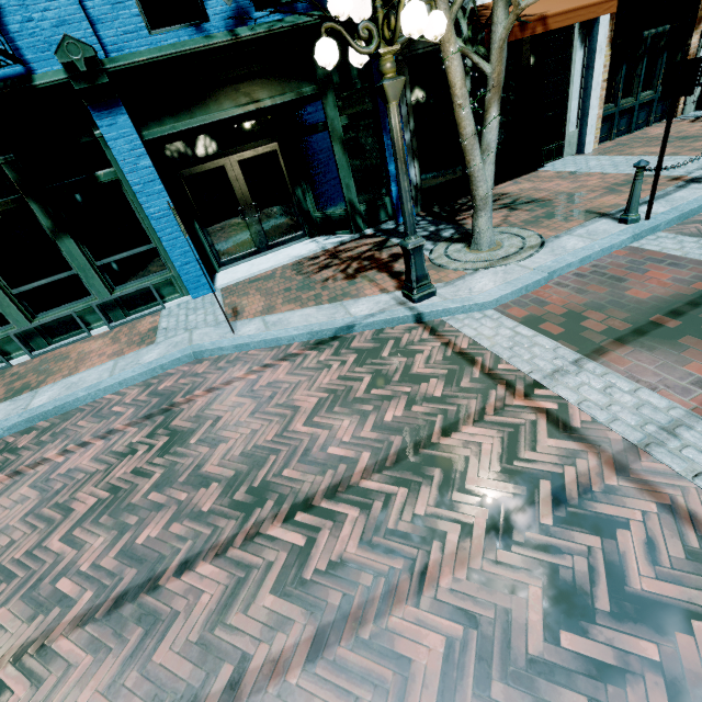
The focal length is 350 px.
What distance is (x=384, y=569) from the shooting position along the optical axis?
243 centimetres

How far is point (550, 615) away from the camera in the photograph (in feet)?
6.64

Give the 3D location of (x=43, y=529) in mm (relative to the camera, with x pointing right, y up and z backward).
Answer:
(-3039, -1760, -3467)

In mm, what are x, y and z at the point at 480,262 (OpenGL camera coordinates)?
(2079, 1412, -5613)

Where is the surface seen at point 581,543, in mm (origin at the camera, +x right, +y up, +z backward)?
(1497, -1248, -2275)

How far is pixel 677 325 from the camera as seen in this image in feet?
12.0

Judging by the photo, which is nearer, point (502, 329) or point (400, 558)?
point (400, 558)

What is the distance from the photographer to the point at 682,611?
191cm

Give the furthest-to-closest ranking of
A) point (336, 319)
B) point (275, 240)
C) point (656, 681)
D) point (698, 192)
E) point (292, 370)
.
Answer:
point (275, 240)
point (698, 192)
point (336, 319)
point (292, 370)
point (656, 681)

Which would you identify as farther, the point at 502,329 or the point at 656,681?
the point at 502,329

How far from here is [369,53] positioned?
360 cm

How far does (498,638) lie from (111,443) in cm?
448

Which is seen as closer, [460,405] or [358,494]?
[358,494]

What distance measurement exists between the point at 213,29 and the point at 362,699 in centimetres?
874

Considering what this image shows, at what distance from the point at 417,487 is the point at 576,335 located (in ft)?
8.42

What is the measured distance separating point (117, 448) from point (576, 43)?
1253 centimetres

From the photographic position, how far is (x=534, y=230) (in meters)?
6.21

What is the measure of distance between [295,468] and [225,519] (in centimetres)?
72

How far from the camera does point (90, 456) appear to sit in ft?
13.8

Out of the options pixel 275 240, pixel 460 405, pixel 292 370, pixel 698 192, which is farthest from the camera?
pixel 275 240

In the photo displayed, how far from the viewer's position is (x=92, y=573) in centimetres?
294

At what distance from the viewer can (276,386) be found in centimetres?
447

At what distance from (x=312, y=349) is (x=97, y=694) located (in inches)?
145
